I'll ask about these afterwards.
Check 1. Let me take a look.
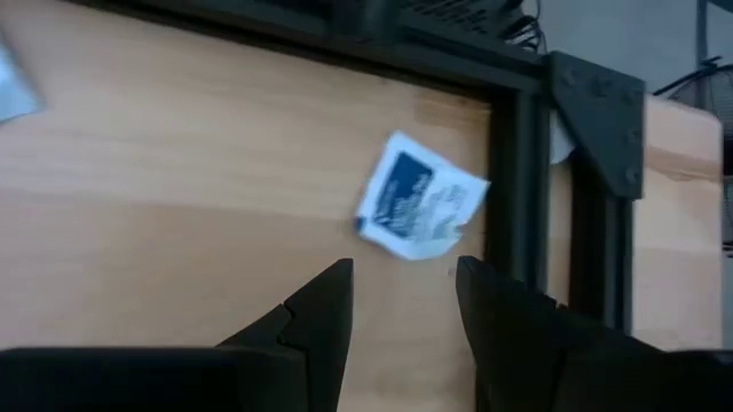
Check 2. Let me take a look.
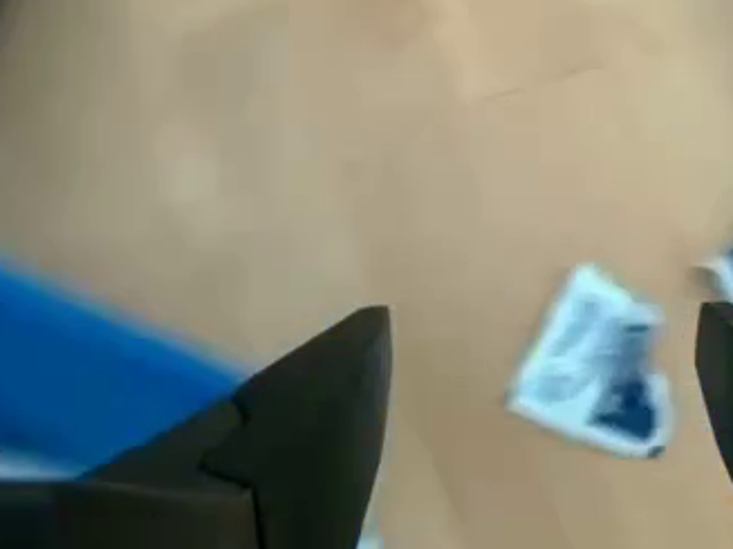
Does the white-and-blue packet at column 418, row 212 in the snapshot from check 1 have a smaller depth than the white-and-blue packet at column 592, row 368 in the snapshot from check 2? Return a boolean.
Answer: true
